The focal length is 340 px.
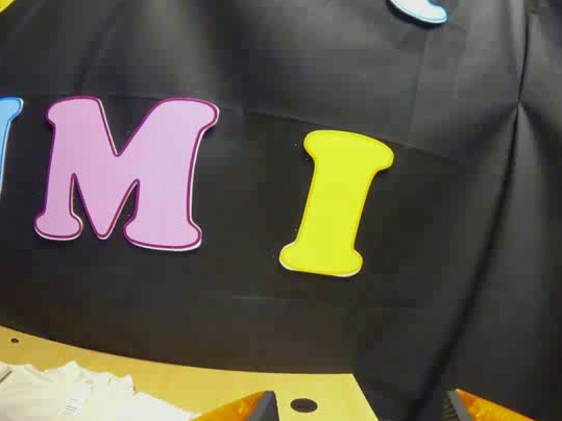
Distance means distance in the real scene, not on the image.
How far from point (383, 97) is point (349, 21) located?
245mm

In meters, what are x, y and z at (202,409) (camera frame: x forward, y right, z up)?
(0.572, -0.189, -0.455)

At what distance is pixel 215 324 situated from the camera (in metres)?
0.682

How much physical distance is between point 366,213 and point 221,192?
0.315 meters

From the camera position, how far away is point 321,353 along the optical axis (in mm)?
734

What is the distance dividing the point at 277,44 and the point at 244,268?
538 millimetres

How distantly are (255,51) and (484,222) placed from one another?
2.526 feet

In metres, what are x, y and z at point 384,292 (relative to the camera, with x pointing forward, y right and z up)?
(0.743, 0.243, -0.221)

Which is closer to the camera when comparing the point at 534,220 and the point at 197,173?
the point at 197,173

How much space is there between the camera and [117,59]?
55.4 centimetres

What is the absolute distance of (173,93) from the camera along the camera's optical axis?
22.95 inches

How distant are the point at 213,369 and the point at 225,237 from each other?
1.287 ft

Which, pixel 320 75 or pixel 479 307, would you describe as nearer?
pixel 320 75

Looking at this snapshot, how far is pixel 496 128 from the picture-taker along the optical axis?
81.4 cm

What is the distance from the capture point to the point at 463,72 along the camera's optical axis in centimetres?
77.2

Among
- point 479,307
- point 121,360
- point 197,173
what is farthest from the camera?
point 479,307

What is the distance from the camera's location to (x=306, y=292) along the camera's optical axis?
70.0cm

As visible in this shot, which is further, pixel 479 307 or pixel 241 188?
pixel 479 307

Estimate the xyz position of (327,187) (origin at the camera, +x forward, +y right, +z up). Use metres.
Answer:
(0.676, 0.094, 0.055)

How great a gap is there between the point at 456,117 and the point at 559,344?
75.4 centimetres

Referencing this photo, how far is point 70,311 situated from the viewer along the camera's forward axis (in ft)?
1.949

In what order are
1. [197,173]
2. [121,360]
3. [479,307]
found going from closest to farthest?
[197,173] → [121,360] → [479,307]

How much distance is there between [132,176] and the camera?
559 millimetres
